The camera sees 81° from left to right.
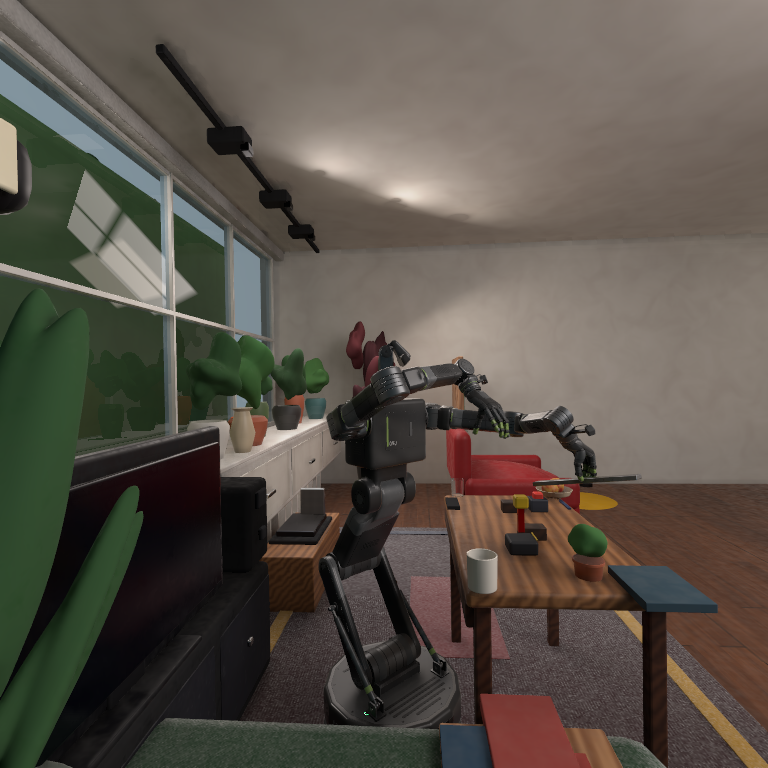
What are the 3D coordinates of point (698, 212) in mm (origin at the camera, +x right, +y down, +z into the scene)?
(3449, -1881, 4872)

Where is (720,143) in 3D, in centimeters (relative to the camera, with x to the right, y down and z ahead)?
(259.1, -185.2, 342.1)

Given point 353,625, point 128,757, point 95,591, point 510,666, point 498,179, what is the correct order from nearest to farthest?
point 95,591 < point 128,757 < point 353,625 < point 510,666 < point 498,179

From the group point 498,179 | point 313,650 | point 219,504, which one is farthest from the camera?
point 498,179

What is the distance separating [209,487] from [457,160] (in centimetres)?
318.1

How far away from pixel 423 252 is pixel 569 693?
5076mm

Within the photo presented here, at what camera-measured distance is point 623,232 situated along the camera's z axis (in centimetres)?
551.0

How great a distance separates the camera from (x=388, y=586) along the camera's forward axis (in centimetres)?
189.9

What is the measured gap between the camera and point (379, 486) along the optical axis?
1.653 m

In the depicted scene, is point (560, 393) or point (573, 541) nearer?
point (573, 541)

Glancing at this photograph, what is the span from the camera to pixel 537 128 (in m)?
3.173

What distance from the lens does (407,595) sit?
2.851m

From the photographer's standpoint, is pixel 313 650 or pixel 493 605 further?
pixel 313 650

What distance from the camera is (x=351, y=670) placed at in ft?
5.491

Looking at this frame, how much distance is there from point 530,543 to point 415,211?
395.8 cm

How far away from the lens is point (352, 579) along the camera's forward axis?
10.148 ft

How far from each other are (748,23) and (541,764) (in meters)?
3.324

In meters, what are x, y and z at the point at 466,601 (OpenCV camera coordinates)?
(0.243, 0.642, 1.311)

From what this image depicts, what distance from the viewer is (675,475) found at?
5735mm

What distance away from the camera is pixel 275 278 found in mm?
6098

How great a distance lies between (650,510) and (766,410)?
2.527 m

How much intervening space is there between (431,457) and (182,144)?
14.417 ft

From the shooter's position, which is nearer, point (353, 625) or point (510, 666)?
point (353, 625)
